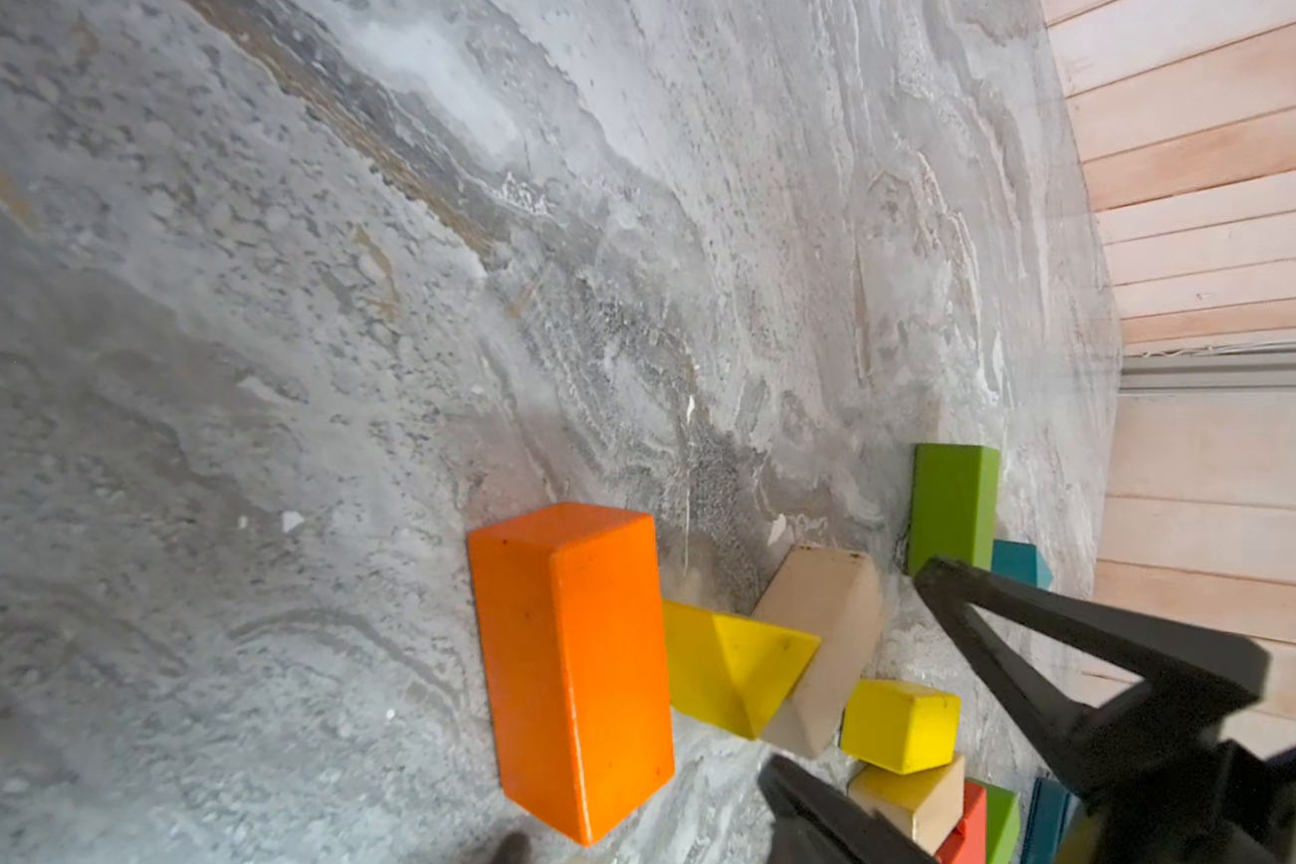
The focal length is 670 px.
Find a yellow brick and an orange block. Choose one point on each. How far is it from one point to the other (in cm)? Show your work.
Yellow brick: pixel (904, 721), depth ≈ 26.0 cm
Orange block: pixel (565, 575), depth ≈ 12.4 cm
Gap across the image ≈ 13.5 cm
Depth gap = 26.0 - 12.4 = 13.6 cm
Total distance = sqrt(gap across the image^2 + depth gap^2) = sqrt(13.5^2 + 13.6^2) = 19.2 cm
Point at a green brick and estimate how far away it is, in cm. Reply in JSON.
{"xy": [958, 472], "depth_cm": 30.1}
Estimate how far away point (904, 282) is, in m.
0.292
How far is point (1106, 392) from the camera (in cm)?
65.8
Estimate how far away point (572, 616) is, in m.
0.125
